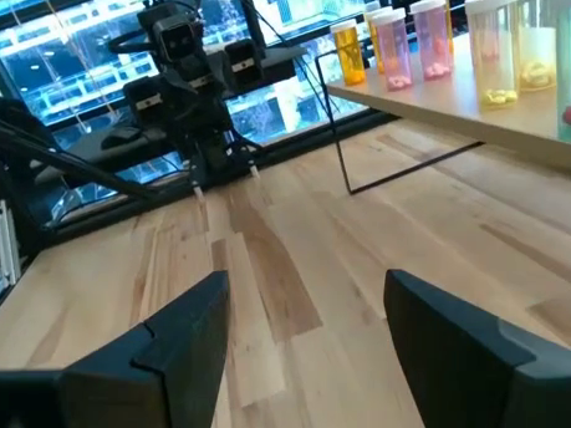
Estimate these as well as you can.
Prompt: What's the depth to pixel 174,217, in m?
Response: 0.662

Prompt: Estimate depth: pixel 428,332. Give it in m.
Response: 0.082

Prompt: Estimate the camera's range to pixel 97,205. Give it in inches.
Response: 30.7

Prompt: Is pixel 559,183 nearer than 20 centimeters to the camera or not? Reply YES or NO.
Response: NO.

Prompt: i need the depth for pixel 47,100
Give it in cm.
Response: 347.8

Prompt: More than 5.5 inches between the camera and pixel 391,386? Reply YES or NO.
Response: YES.

